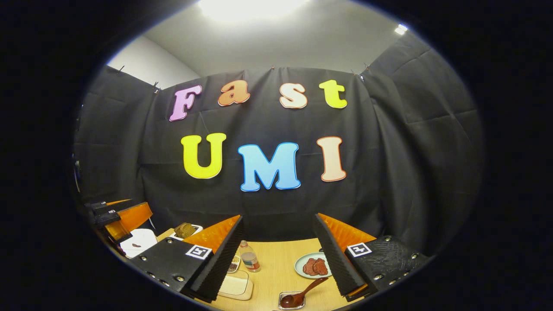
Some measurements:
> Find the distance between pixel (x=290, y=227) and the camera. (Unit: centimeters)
About 77.1 cm from the camera.
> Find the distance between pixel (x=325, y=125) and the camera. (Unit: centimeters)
About 87.4 cm from the camera.
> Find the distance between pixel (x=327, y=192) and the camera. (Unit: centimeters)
About 80.2 cm from the camera.
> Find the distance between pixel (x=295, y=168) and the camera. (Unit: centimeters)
About 82.7 cm from the camera.
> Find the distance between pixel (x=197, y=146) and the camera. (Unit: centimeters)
About 81.0 cm from the camera.
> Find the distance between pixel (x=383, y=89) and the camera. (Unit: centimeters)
About 68.5 cm from the camera.
